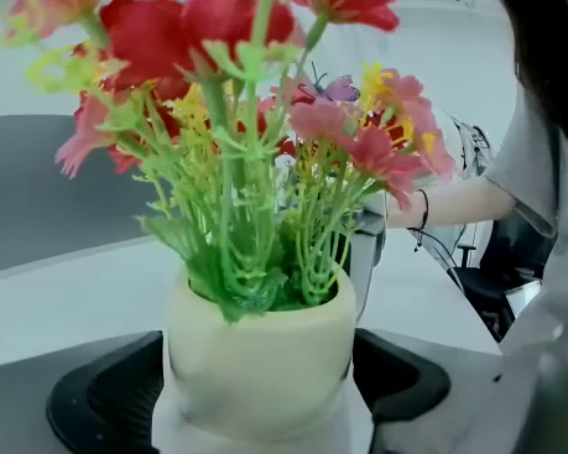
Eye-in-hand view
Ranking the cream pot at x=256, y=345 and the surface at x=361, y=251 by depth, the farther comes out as the surface at x=361, y=251.
